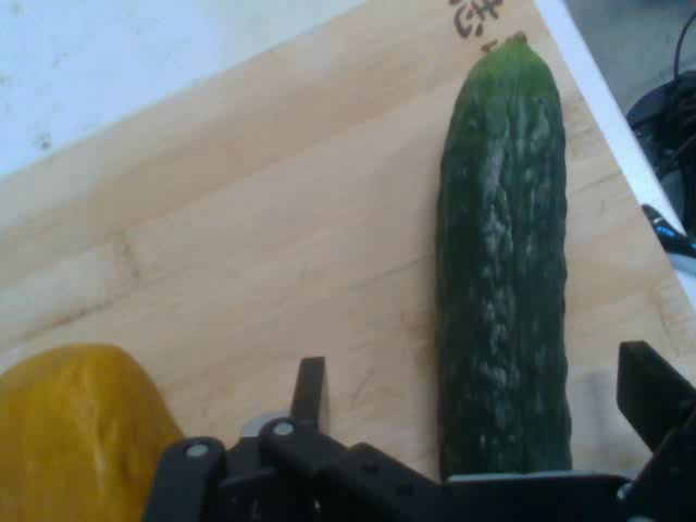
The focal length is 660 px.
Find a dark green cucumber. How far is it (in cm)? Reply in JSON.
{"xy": [506, 251], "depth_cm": 19.1}
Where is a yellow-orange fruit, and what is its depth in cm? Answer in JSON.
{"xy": [75, 436], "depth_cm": 19.7}
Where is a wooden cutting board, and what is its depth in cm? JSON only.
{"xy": [272, 219], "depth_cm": 24.8}
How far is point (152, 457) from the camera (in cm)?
20.7
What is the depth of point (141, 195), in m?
0.261
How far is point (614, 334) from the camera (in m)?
0.218
